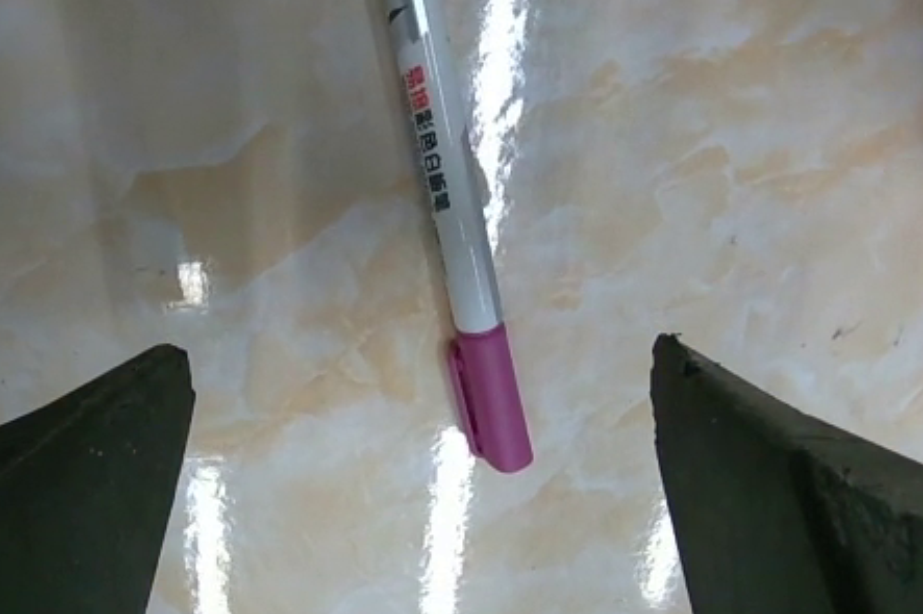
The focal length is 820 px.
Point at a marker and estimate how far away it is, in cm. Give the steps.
Position in the image: (480, 363)
Endpoints: (410, 118), (463, 107)
Apparent size = sqrt((463 - 410)**2 + (118 - 107)**2) = 54 px
Real size ~ 1.1 cm
Distance = focal length * real size / apparent size = 820 * 1.1 / 54 = 16.7 cm
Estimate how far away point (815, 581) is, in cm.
8.6
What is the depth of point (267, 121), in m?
0.153
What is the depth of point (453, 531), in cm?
21.7
